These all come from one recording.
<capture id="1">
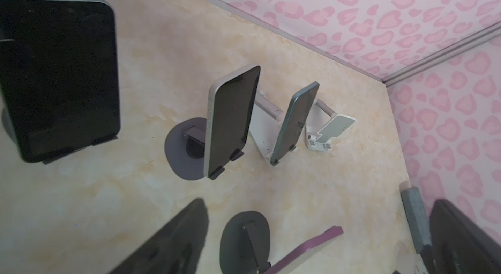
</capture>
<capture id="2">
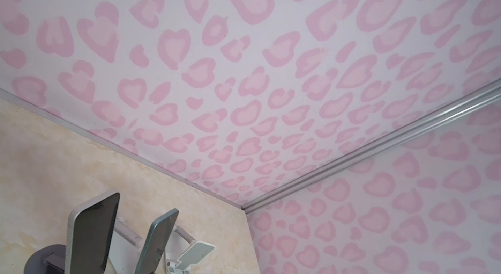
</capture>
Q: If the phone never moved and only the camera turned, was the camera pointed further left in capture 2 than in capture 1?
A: no
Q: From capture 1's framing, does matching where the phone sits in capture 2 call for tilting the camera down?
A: no
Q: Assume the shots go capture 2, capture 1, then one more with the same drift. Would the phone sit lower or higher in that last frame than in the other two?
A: higher
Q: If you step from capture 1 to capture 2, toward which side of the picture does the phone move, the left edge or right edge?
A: left edge
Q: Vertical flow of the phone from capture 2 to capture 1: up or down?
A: up
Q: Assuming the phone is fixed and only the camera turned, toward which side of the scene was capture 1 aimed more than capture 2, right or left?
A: left
